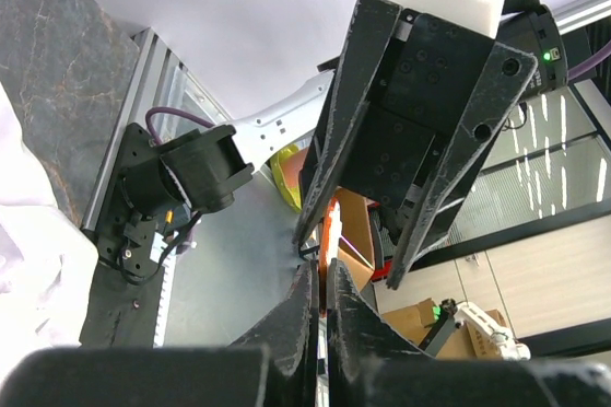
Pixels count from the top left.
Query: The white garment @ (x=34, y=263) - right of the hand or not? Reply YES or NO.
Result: NO
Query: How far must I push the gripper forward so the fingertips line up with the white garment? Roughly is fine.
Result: Close to 113 mm.
